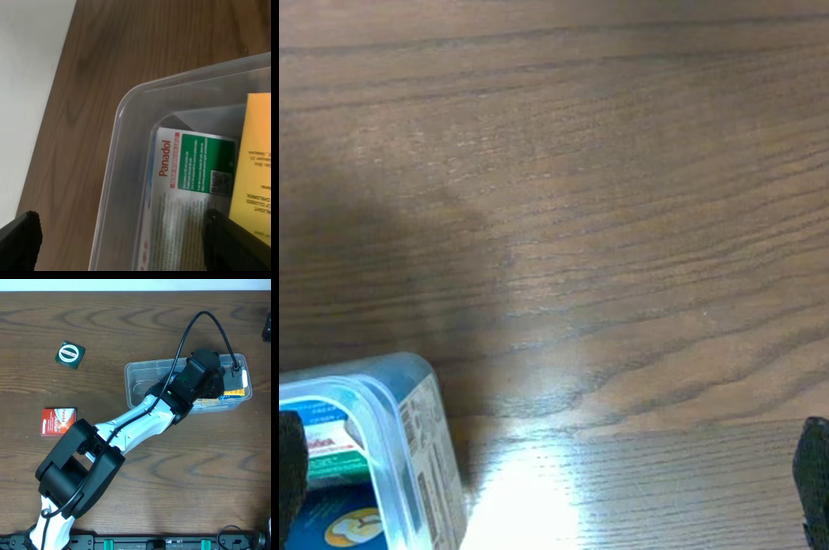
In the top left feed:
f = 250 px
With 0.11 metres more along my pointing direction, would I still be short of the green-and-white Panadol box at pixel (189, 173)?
no

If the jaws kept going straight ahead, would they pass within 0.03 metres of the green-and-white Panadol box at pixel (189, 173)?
no

